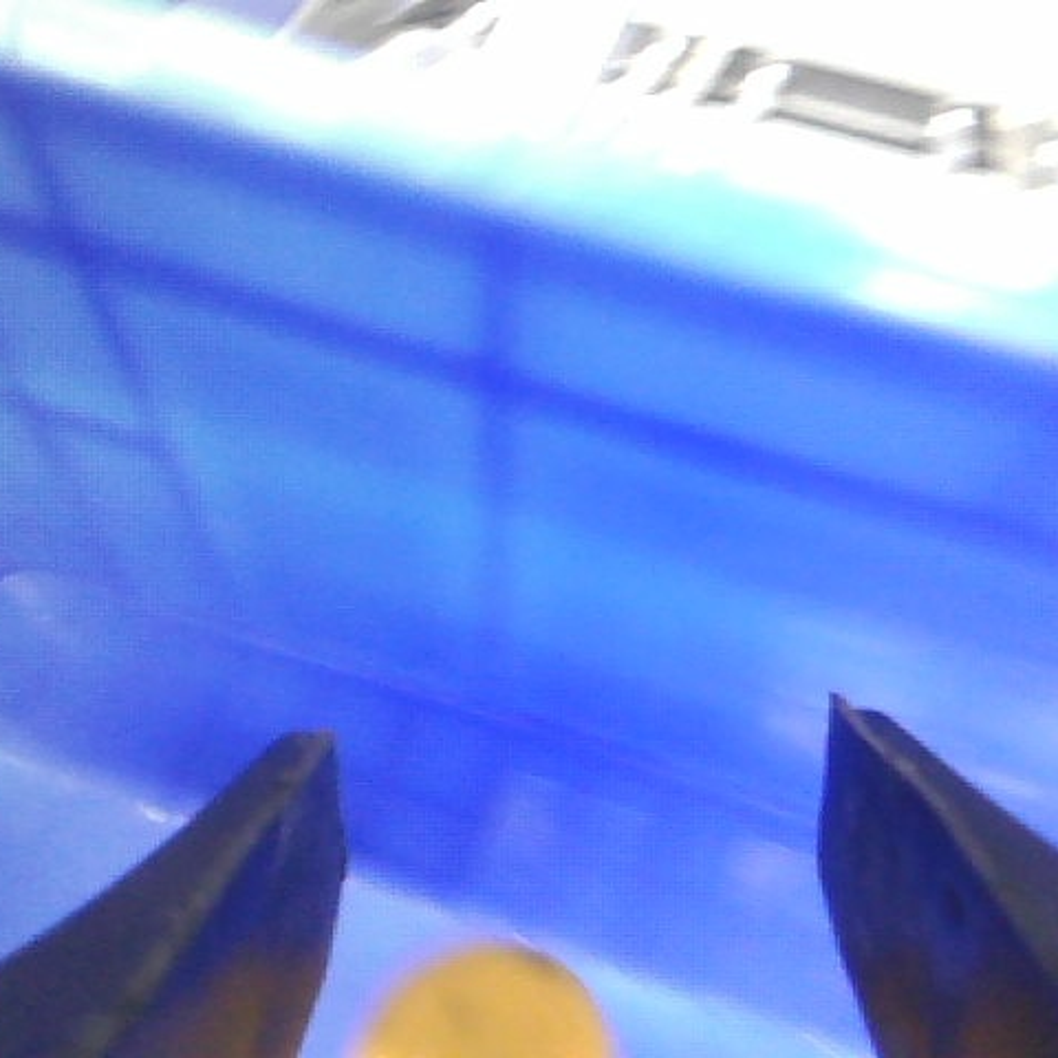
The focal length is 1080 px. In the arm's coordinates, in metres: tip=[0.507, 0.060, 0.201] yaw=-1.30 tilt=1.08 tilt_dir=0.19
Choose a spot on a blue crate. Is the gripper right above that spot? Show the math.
Blue crate: pixel (525, 463)
Spot straight below the gripper: (529, 985)
Gap right in the picture ≈ -0.006 m
Gap up in the picture ≈ 0.062 m
Picture right, in the arm's axes = (cos(yaw), sin(yaw)) = (cos(-1.30), sin(-1.30)) = (0.267, -0.964)
Picture up, in the arm's axes = (-sin(yaw), cos(yaw)) = (0.964, 0.267)
Move = gap right · picture right + gap up · picture up = -0.006 · (0.267, -0.964) + 0.062 · (0.964, 0.267) = (0.058, 0.022) m
Goal = tip + move = (0.507, 0.060) + (0.058, 0.022) = (0.565, 0.082) m
Distance to move = √(0.058² + 0.022²) = 0.062 m
Lined up (within 0.02 m)? 0.062 ≥ 0.02, so no
